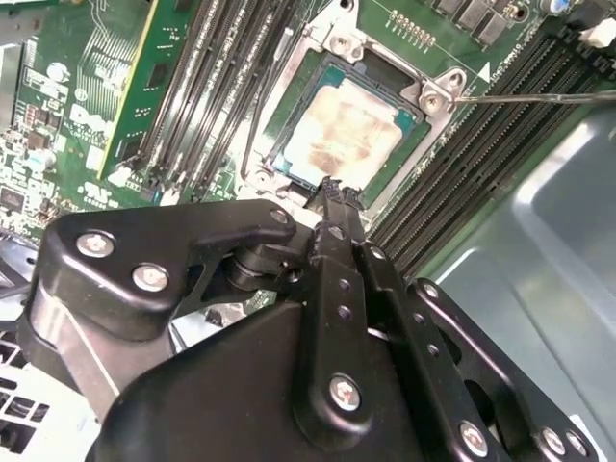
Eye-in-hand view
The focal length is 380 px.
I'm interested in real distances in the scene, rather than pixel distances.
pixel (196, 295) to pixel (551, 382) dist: 13.1 centimeters
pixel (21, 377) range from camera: 22.1 centimeters
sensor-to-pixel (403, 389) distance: 7.9 centimeters
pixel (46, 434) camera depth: 20.7 centimeters
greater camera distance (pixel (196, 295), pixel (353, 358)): Pixel (196, 295)
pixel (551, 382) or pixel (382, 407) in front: Pixel (382, 407)
